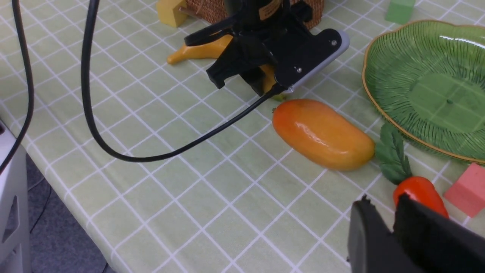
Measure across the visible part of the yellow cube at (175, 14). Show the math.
Actual size ≈ 4.4 cm
Edge pixels: (158, 14), (185, 14)
Size in pixels = 185 - 158 = 27 px
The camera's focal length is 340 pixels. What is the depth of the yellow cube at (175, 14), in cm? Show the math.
Depth = focal length × actual size / size in pixels = 340 × 4.4 / 27 = 55.4 cm
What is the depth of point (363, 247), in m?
0.084
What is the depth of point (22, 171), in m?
0.467
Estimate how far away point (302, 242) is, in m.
0.356
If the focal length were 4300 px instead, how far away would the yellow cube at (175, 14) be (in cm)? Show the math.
Depth = focal length × actual size / size in pixels = 4300 × 4.4 / 27 = 700.7 cm
